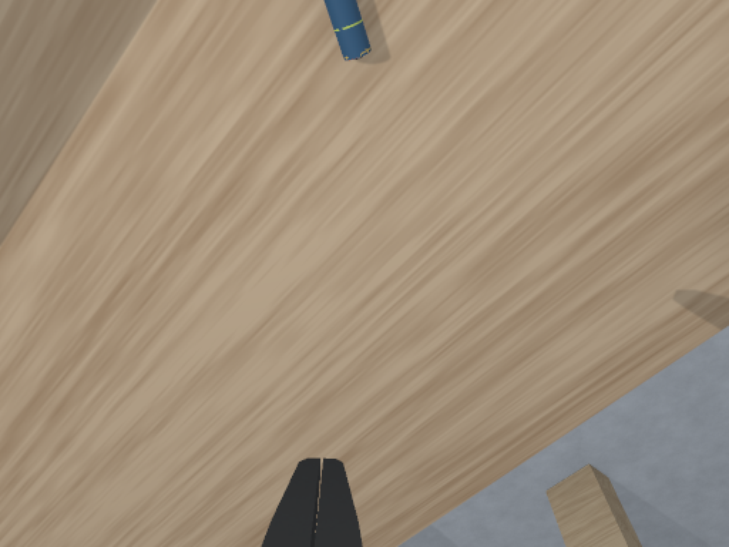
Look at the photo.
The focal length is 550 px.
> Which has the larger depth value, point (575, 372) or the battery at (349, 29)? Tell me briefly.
Point (575, 372) is further away.
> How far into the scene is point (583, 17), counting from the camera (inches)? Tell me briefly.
Looks like 10.6 inches.
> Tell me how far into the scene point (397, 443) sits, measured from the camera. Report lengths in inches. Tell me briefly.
16.8 inches, roughly.
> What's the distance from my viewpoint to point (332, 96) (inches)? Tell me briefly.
11.2 inches, roughly.
